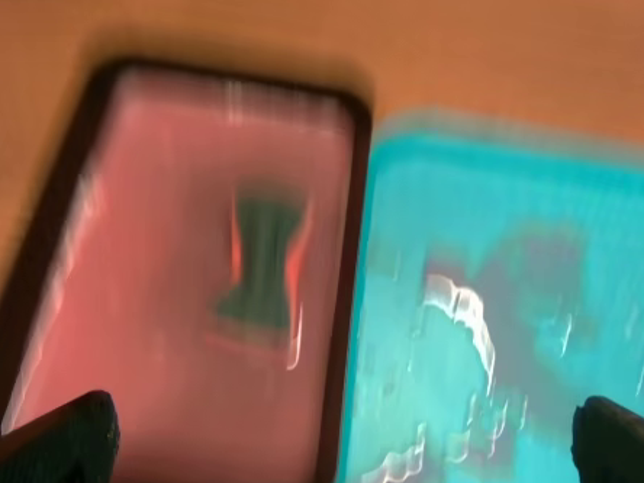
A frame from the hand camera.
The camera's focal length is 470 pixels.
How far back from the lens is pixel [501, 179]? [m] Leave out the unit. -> 0.352
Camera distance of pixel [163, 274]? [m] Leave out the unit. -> 0.303
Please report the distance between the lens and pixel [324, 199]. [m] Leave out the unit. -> 0.333
